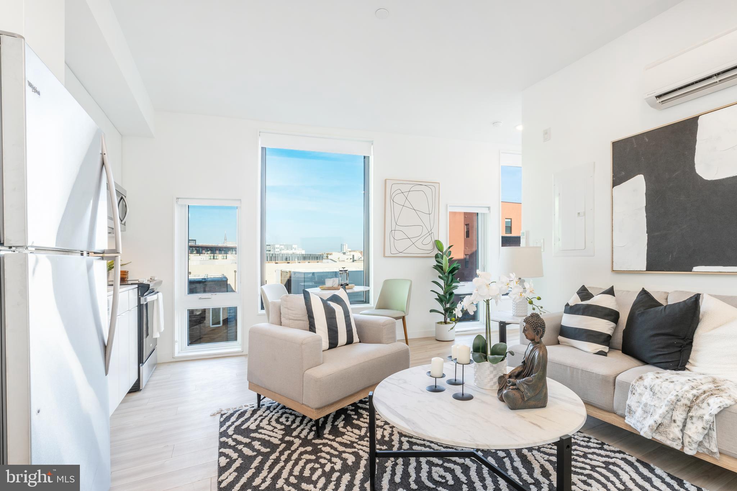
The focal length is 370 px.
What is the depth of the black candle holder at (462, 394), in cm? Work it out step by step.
Edges: (461, 369), (473, 398)
True span ≈ 15.2 cm
Span in the image = √((473 - 461)² + (398 - 369)²) = 31 px
Distance = focal length × true span / span in the image = 370 × 15.2 / 31 = 181.4 cm
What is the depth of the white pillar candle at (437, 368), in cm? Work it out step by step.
Edges: (436, 357), (436, 378)
True span ≈ 10.8 cm
Span in the image = 378 - 357 = 21 px
Distance = focal length × true span / span in the image = 370 × 10.8 / 21 = 190.3 cm
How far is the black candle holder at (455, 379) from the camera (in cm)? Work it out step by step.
Edges: (451, 355), (449, 384)
True span ≈ 15.6 cm
Span in the image = √((451 - 449)² + (384 - 355)²) = 29 px
Distance = focal length × true span / span in the image = 370 × 15.6 / 29 = 199.0 cm
